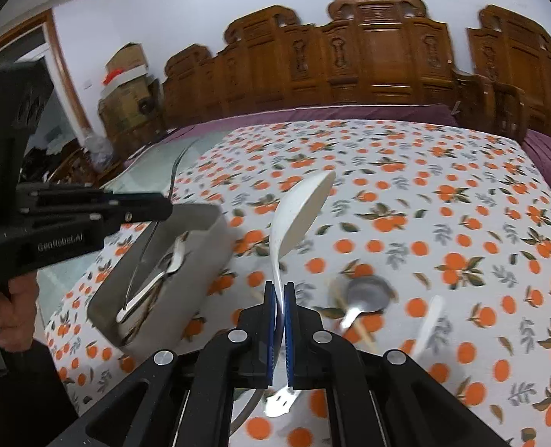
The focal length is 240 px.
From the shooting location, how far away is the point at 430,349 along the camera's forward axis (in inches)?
5.79

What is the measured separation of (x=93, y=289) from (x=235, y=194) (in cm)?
31.7

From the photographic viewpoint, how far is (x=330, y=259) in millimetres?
252

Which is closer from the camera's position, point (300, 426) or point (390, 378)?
point (390, 378)

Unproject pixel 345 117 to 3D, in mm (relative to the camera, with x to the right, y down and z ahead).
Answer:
(294, -455, 913)

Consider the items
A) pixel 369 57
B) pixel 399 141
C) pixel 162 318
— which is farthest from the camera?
pixel 369 57

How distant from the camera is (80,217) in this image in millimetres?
91

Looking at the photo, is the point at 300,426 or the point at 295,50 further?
the point at 295,50

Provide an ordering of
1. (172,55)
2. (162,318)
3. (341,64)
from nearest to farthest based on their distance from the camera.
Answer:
(162,318) → (341,64) → (172,55)

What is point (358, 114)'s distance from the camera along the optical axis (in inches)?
35.91

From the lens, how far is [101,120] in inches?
64.14

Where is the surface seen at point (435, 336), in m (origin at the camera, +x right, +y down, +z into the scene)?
(0.138, 0.096, 0.153)

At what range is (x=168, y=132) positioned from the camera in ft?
5.721

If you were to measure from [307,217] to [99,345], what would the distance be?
326 millimetres

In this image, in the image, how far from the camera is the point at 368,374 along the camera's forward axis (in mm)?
63

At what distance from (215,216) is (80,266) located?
1.256ft

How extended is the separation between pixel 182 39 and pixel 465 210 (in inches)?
80.12

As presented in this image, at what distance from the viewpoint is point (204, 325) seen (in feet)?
0.744

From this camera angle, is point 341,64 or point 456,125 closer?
point 456,125

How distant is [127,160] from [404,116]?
1.766 meters

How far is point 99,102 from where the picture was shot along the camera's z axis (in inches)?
57.71

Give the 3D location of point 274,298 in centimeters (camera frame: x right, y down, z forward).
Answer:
(-0.1, 3.5, 10.6)

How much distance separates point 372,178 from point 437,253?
169mm
